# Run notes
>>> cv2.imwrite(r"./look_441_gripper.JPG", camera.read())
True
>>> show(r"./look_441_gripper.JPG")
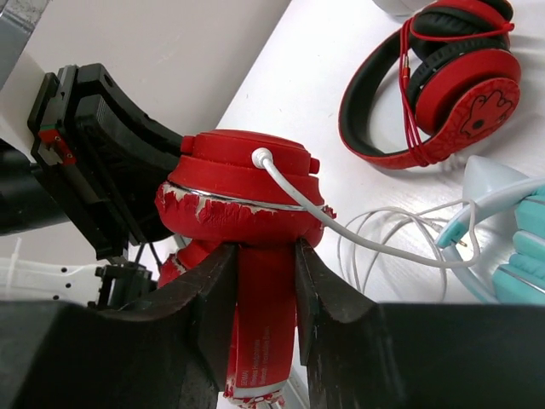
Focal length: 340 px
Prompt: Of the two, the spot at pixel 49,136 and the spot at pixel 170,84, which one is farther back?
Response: The spot at pixel 170,84

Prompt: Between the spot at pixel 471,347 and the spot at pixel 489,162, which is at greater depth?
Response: The spot at pixel 489,162

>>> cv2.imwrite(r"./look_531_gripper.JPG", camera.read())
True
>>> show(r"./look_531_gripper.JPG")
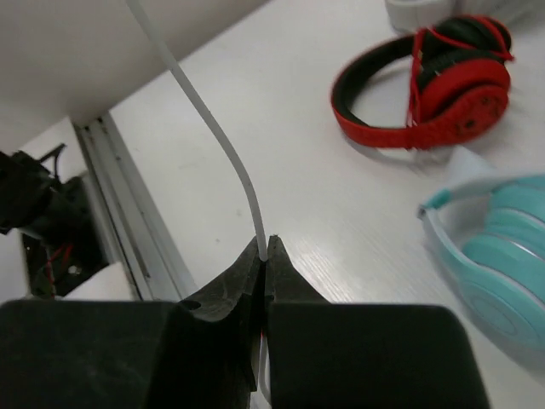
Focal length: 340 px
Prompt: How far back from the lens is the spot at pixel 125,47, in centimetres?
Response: 62.1 centimeters

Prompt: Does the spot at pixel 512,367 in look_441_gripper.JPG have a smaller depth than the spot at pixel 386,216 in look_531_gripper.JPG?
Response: Yep

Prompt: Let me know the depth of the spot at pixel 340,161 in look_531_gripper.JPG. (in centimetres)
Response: 38.7 centimeters

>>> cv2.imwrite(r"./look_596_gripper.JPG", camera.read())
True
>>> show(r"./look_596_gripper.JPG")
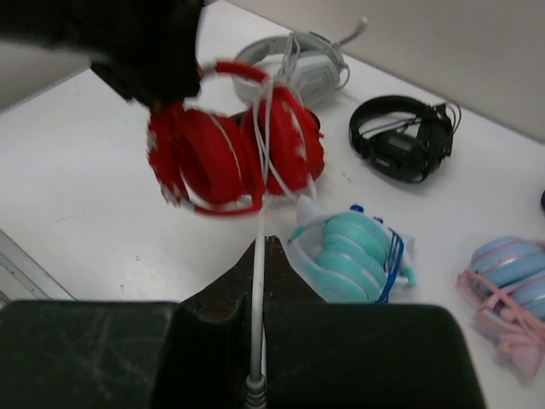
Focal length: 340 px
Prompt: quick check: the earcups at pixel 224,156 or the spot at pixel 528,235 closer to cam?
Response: The earcups at pixel 224,156

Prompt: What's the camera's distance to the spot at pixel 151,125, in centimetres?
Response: 27.5 centimeters

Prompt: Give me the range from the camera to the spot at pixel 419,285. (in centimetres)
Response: 45.0 centimeters

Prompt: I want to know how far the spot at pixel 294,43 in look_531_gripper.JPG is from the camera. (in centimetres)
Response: 54.7 centimeters

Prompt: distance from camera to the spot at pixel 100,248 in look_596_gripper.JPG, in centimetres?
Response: 44.8 centimeters

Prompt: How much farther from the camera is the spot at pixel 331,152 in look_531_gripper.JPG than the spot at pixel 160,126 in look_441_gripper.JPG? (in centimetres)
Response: 18.7 centimeters

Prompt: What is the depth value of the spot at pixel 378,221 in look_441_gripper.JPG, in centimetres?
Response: 36.1 centimeters

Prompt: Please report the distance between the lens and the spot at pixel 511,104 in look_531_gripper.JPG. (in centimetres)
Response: 35.7 centimeters

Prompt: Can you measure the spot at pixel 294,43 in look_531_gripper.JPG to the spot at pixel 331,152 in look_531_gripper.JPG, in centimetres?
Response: 25.5 centimeters

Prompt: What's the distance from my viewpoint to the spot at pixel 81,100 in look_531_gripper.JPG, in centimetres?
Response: 63.2 centimeters

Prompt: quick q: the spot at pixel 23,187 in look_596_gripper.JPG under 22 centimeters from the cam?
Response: Nope

